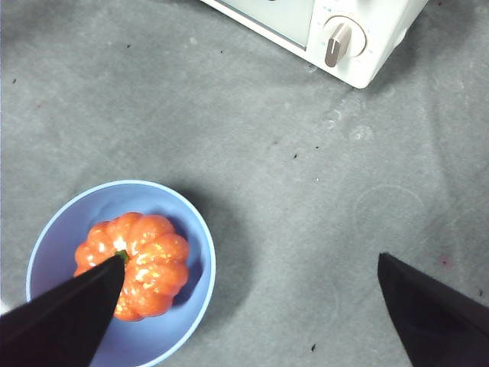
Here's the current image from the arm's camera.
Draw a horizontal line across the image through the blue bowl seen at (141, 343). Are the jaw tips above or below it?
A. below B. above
B.
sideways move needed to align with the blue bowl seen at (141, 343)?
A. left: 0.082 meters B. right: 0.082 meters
A.
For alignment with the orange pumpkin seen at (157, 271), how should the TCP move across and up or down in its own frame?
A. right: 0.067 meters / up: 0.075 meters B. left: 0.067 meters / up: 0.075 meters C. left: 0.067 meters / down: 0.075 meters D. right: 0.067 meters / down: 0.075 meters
C.
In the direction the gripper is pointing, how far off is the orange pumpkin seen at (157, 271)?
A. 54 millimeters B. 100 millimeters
B.
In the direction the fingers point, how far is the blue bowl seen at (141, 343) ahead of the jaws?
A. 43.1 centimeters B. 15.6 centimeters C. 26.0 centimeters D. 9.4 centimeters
D.
